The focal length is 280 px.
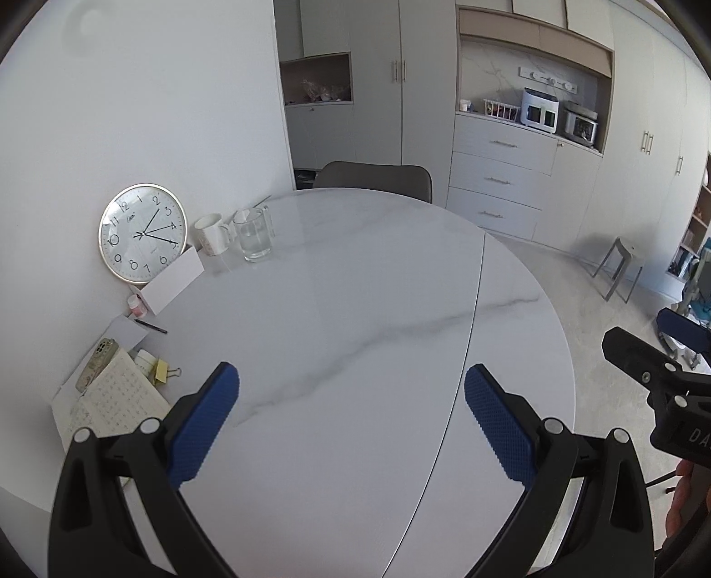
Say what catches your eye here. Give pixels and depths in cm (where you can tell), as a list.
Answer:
- white mug [213,234]: 70.9 cm
- glass pitcher [254,235]
- wall clock [143,233]: 55.4 cm
- notebook [115,406]
- white marble table [356,315]: 56.6 cm
- grey chair [375,176]: 101.8 cm

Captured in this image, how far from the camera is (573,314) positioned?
1.469 m

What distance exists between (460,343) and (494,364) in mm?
78

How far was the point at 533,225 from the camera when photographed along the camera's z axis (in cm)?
192.2

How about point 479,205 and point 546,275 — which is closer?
point 546,275

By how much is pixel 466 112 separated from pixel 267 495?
88.92 inches

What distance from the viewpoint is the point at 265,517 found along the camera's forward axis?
0.932ft

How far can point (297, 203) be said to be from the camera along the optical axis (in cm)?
96.7

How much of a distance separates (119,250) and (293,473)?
636 mm

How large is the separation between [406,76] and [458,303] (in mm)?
1868

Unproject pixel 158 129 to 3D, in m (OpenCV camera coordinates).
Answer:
(-0.522, -0.429, 0.522)

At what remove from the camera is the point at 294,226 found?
2.765 feet

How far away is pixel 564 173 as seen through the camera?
1529 mm

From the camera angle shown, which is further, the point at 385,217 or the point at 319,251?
the point at 385,217

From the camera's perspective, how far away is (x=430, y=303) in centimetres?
57.9

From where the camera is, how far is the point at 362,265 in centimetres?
68.1

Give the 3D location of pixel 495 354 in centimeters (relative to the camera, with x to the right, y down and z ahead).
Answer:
(26.5, 12.3, 47.5)

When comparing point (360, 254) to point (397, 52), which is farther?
point (397, 52)
